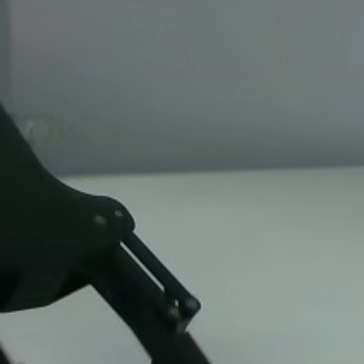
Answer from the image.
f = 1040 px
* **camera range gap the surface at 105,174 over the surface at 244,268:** 15 centimeters
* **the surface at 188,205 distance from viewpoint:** 73 centimeters
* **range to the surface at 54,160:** 79 centimeters
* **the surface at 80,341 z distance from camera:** 57 centimeters
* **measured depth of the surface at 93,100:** 77 centimeters
